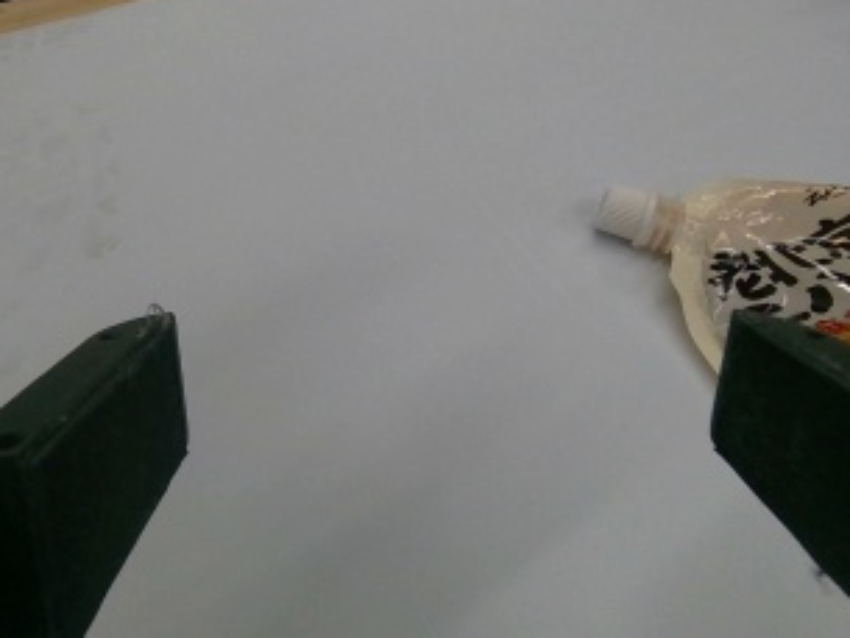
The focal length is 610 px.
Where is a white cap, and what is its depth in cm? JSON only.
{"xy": [625, 218], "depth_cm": 21.4}
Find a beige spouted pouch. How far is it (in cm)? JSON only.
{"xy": [840, 257], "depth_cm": 19.8}
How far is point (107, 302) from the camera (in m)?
0.203
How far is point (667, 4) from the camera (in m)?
0.338
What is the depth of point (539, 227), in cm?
22.7
